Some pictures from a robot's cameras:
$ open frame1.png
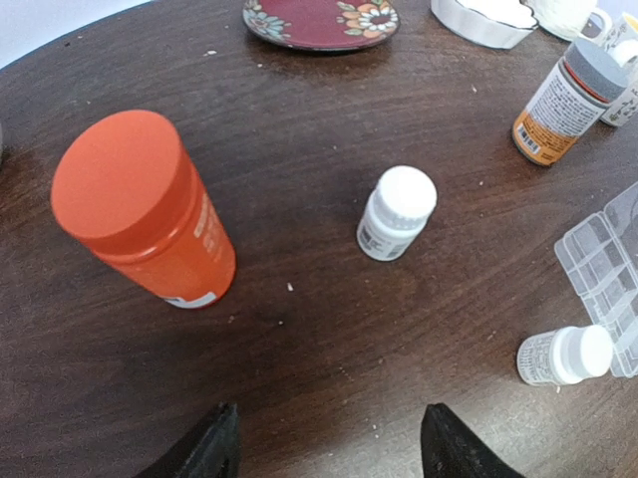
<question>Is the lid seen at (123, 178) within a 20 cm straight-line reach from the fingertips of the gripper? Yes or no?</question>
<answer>Yes.</answer>
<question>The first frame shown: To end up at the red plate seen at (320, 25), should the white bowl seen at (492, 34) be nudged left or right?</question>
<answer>Left.</answer>
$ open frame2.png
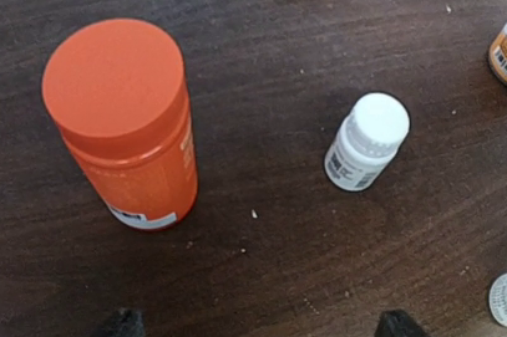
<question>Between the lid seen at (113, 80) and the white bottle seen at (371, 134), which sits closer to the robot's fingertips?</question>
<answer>The lid.</answer>
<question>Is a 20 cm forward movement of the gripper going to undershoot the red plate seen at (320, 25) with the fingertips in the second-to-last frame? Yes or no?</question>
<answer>Yes.</answer>
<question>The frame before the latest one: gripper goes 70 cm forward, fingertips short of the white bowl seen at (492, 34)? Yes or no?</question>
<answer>No.</answer>
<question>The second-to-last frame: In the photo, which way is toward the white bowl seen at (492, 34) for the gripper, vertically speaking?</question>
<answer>Up.</answer>
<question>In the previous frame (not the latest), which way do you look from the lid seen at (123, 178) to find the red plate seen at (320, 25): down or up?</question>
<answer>Up.</answer>
